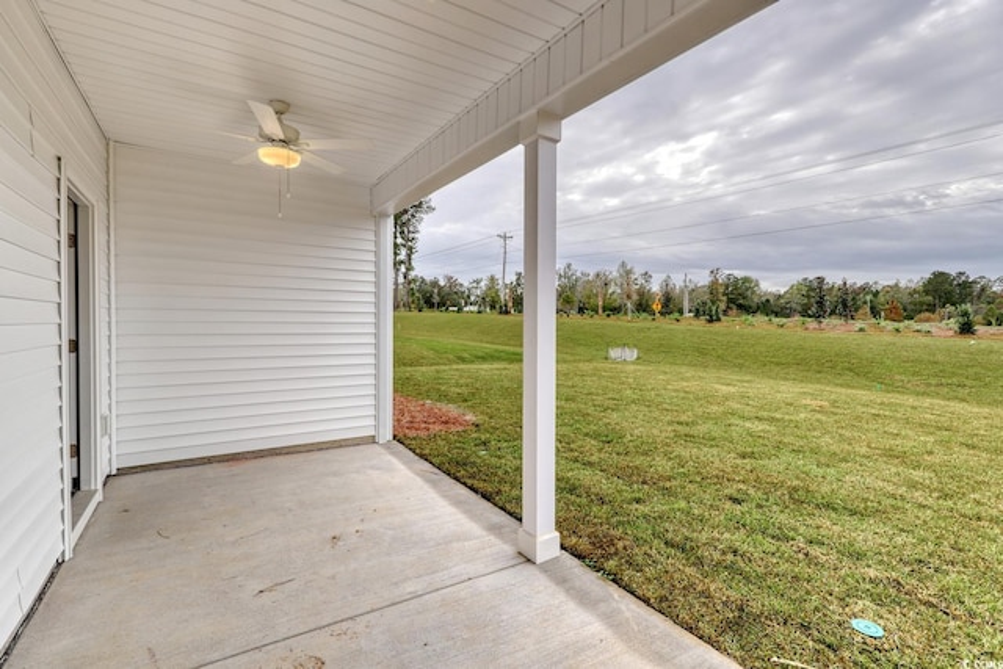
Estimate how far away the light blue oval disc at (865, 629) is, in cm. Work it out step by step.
Endpoints: (850, 621), (884, 635)
Real size ≈ 15.7 cm
Size in the image = sqrt((884 - 850)^2 + (635 - 621)^2) = 37 px
Focal length ≈ 420 px
Distance = focal length * real size / size in the image = 420 * 15.7 / 37 = 178.2 cm
